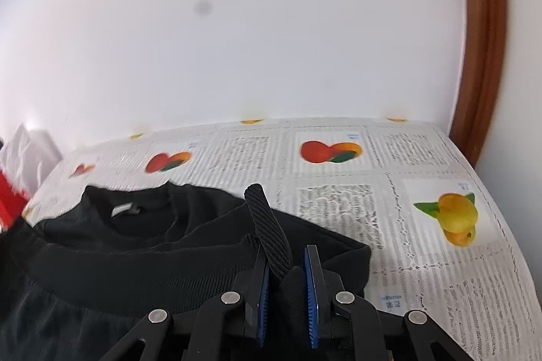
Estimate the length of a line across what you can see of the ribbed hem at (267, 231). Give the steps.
Actual span ≈ 1.3 cm
Opposite edges: (257, 236), (280, 226)
Span in pixels = √((280 - 257)² + (236 - 226)²) = 25 px
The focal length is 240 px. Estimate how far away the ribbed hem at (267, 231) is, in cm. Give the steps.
Distance from the camera = focal length × actual span / span in pixels = 240 × 1.3 / 25 = 12.5 cm
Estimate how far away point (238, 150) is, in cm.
32.8
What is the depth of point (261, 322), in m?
0.07
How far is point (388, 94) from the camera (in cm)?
34.5
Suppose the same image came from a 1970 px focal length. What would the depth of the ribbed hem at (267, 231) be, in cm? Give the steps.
Distance from the camera = focal length × actual span / span in pixels = 1970 × 1.3 / 25 = 102.4 cm
